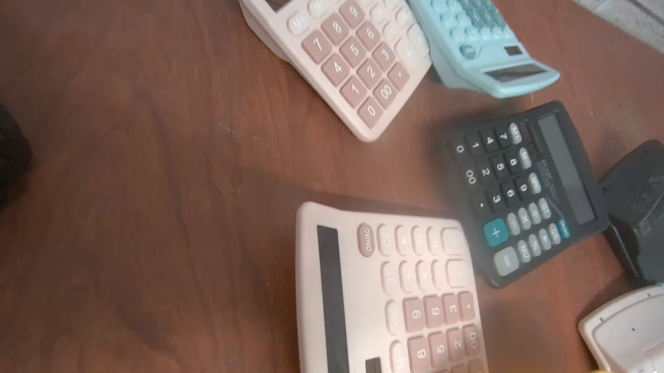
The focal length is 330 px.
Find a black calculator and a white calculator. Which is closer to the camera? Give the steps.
Black calculator: pixel (528, 193), depth ~ 28.2 cm
White calculator: pixel (394, 362), depth ~ 19.0 cm
Compare the depths: 19.0 < 28.2
Closer to the camera: white calculator
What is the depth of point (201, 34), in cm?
20.6
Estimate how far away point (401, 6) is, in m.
0.260
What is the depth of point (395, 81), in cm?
24.9
